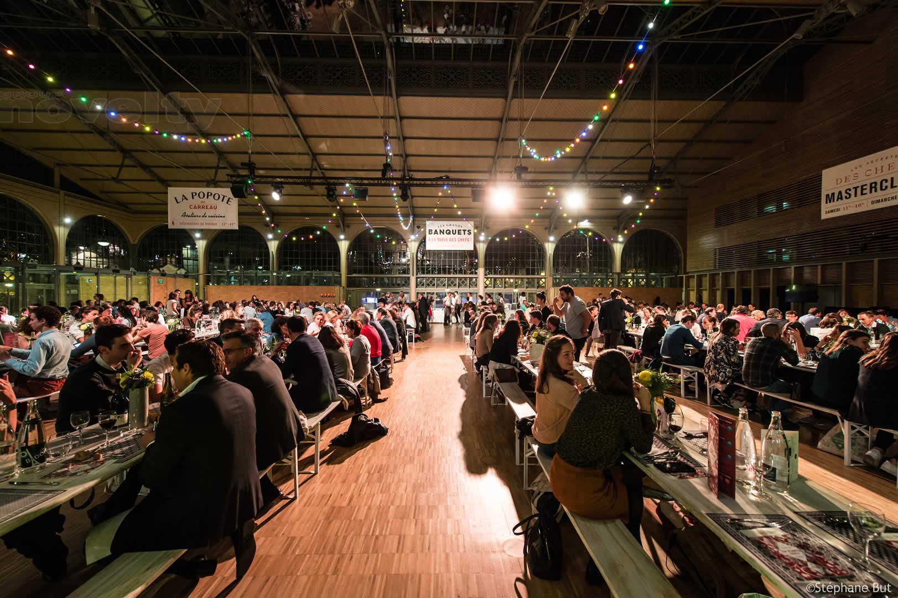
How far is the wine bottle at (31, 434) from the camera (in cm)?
190.2
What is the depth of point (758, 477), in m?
1.71
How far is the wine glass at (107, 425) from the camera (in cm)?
230.5
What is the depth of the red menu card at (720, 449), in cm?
164.3
